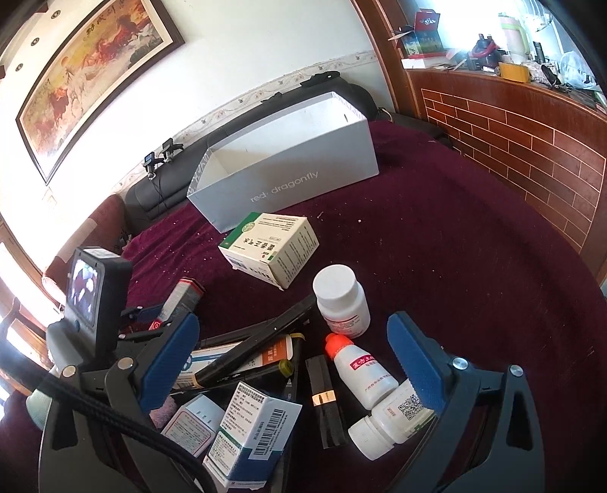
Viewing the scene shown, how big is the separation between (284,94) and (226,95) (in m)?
0.39

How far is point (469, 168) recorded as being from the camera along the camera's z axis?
0.801ft

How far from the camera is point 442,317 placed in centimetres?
15.1

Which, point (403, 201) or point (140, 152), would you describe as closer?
point (403, 201)

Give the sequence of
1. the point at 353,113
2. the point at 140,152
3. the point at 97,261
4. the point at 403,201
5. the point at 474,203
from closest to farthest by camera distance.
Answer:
the point at 97,261
the point at 474,203
the point at 403,201
the point at 353,113
the point at 140,152

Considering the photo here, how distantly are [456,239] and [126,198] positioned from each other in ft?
6.15

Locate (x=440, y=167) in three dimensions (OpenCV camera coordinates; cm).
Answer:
(21.8, -11.8, 27.5)

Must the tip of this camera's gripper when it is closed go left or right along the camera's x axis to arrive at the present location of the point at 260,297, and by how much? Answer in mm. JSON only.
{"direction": "left", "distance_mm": 35}

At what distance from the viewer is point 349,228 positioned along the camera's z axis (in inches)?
10.73

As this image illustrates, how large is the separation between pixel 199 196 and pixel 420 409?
36.0 centimetres

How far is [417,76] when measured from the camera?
775 millimetres

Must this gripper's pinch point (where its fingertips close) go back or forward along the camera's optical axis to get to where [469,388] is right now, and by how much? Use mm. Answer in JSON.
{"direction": "back", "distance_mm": 81}

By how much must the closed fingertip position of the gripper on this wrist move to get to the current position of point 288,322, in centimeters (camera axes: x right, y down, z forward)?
(-0.4, 2.3, 5.2)

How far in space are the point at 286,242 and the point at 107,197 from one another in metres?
2.08

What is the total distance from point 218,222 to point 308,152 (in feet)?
0.61

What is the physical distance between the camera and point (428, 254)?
198 millimetres

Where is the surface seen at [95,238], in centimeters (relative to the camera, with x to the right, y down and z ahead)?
(-132.4, -6.9, 116.4)

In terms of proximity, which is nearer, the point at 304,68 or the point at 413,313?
the point at 413,313

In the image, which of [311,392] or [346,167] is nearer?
[311,392]

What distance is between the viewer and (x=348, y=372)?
0.14 m

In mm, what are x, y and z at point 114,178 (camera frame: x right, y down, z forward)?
(-1442, -575, 1434)

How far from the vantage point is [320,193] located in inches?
13.59

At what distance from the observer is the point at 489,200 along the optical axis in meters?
0.20

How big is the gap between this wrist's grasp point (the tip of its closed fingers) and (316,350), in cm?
7.2

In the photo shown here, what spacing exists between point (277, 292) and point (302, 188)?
0.16 metres

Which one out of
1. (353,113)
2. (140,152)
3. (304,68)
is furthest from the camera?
(140,152)

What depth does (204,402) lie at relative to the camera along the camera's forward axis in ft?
0.47
